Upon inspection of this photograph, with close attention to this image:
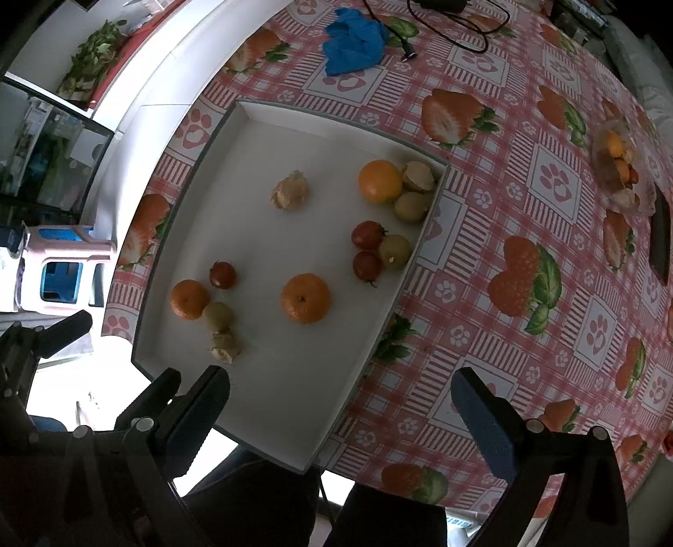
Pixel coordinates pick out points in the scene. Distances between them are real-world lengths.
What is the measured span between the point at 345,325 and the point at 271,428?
4.85 inches

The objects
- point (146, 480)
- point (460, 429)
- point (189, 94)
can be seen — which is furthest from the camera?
point (189, 94)

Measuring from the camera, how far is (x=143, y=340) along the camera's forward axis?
0.704ft

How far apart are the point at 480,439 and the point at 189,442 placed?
0.331 feet

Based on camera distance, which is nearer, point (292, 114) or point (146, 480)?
point (146, 480)

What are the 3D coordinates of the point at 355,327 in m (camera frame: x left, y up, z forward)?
(-0.016, -0.044, 0.213)

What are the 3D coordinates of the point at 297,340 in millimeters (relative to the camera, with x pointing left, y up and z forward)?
(33, -55, 217)

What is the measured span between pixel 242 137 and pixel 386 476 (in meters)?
0.368

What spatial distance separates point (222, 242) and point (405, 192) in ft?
0.542

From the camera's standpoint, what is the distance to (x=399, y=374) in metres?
0.209

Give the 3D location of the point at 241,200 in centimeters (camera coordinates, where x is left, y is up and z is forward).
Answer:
(8.8, 6.9, 23.0)

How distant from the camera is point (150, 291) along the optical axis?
0.688 feet

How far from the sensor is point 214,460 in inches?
33.95

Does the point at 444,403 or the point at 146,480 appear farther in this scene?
the point at 444,403

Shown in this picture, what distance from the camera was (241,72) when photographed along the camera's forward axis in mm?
228

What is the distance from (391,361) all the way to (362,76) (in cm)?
28.5

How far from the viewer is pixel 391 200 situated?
7.93 inches

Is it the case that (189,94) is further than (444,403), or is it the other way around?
(189,94)

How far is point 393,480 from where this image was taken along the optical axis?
20.2cm

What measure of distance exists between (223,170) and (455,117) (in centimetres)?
23.6

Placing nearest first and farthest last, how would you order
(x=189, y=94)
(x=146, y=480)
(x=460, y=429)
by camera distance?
(x=146, y=480) < (x=460, y=429) < (x=189, y=94)

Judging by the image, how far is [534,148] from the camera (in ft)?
0.670

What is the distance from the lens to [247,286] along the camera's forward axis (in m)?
0.224
